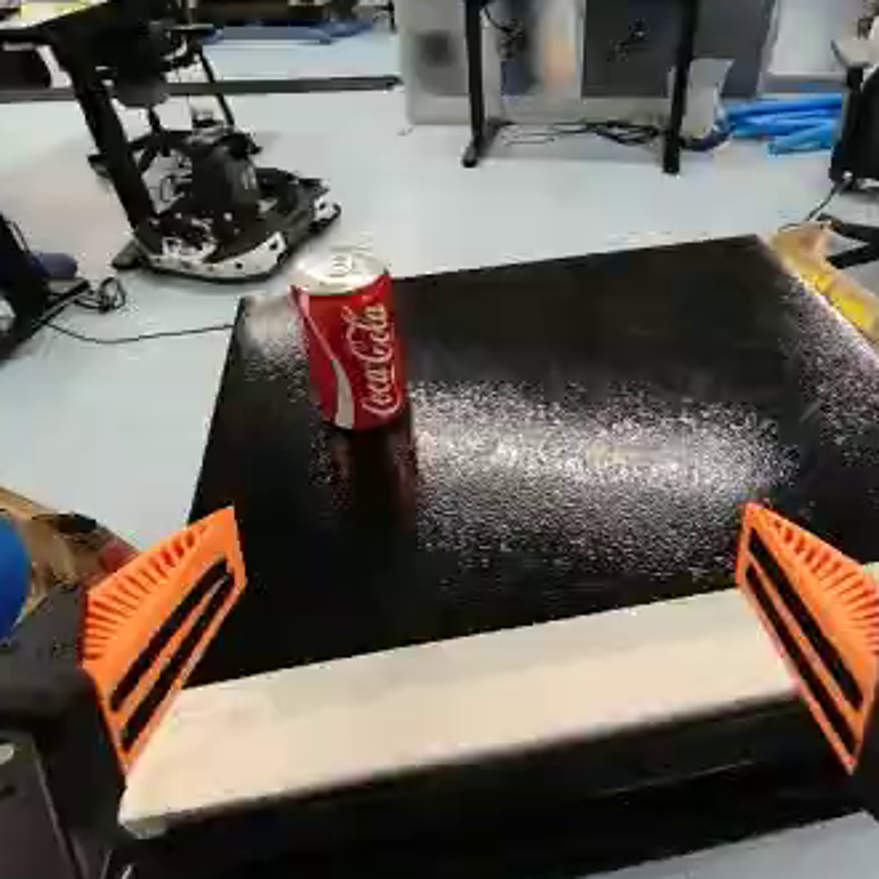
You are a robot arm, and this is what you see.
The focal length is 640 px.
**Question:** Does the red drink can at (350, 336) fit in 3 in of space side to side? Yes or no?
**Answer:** yes

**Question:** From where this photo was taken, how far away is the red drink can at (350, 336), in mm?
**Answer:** Depth: 368 mm.

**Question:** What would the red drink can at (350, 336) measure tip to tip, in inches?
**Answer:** 4.3 in.

